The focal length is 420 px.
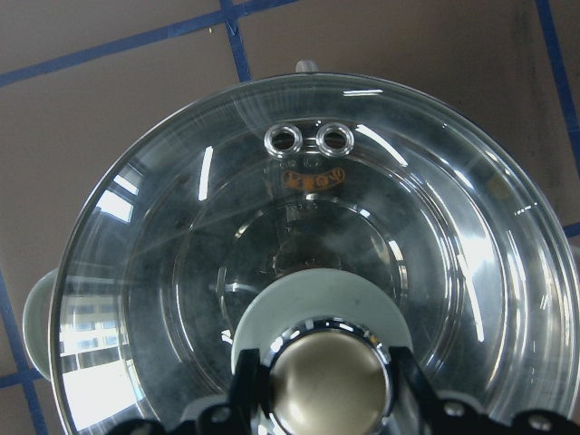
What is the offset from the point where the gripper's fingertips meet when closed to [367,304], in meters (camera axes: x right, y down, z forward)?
(0.017, -0.026, 0.001)

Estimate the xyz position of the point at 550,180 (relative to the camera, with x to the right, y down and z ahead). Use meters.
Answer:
(0.201, -0.027, 0.329)

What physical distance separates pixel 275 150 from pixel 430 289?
127 mm

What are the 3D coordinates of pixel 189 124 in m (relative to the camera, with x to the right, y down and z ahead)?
(-0.049, -0.042, 0.194)

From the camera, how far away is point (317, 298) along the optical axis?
157 mm

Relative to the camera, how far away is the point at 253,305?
0.543ft

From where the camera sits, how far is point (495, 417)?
0.197m

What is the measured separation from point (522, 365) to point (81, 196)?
32.3 centimetres

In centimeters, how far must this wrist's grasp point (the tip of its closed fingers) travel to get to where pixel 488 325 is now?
10.9

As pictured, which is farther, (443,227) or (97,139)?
(97,139)

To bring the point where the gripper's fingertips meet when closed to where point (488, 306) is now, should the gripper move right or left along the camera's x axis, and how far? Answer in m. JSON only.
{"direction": "right", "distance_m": 0.091}

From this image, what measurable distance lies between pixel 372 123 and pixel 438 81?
6.17 inches

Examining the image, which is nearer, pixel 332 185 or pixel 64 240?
pixel 332 185

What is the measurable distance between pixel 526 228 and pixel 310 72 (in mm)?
121

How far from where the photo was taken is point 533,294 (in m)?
0.194

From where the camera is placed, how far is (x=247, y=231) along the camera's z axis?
26.1cm

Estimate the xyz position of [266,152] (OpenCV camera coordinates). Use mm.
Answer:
(-15, -33, 222)

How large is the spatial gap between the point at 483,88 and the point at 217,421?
12.43 inches

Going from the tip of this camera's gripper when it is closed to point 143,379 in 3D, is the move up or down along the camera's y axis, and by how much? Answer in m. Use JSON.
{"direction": "down", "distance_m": 0.027}

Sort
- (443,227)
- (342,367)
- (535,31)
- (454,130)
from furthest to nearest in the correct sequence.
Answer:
1. (535,31)
2. (443,227)
3. (454,130)
4. (342,367)

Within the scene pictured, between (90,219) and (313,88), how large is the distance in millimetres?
119

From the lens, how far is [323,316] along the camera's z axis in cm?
14.7

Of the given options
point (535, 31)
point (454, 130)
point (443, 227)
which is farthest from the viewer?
point (535, 31)

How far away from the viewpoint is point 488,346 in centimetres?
21.8

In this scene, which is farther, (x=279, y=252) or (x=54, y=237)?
(x=54, y=237)

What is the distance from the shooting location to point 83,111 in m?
0.332

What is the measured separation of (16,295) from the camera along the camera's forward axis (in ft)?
1.108
